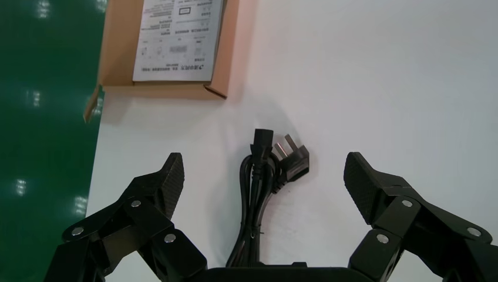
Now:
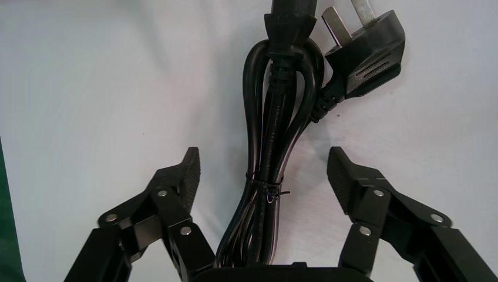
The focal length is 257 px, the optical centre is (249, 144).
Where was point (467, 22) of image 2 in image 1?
[341, 150]
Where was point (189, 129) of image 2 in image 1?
[209, 196]
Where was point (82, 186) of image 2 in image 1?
hidden
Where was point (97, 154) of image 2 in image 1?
hidden
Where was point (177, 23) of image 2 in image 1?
[209, 140]
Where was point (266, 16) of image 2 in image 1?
[250, 144]
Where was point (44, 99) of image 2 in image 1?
[123, 175]
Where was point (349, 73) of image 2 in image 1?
[286, 171]
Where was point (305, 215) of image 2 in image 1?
[274, 251]
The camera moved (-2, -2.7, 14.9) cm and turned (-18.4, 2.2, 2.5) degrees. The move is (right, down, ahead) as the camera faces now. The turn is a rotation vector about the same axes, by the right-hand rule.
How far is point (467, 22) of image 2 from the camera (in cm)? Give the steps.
Match in image 1: (341, 150)
Lens distortion: small
Without the rotation = (341, 150) rotated by (18.4, -2.2, -2.5) degrees = (332, 62)
Shift in x = 332 - 467 = -135 px
Pixels from centre = 332 - 249 = 83 px
Depth = (focal length × move right - pixels from centre × move ahead) / shift = (257 × (-2) - 83 × 14.9) / (-135) = (-514 - 1236.7) / (-135) = -1750.7 / (-135) = 13.0 cm
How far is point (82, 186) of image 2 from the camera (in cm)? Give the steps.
Match in image 1: hidden, so can't triangulate
Depth by eye ≈ 26.5 cm
